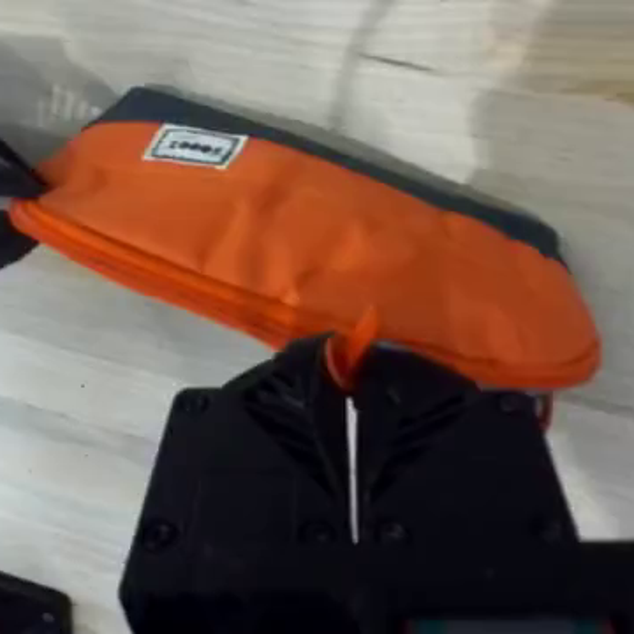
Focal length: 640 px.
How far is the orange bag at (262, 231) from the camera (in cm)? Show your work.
Actual size: about 22.6 cm
Edge pixels: (54, 157), (598, 351)
Size in the image = sqrt((598 - 54)^2 + (351 - 157)^2) = 578 px
Distance from the camera = focal length * actual size / size in the image = 640 * 22.6 / 578 = 25.0 cm
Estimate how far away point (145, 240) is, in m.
0.220
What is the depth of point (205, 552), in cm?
10.6
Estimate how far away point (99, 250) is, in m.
0.221
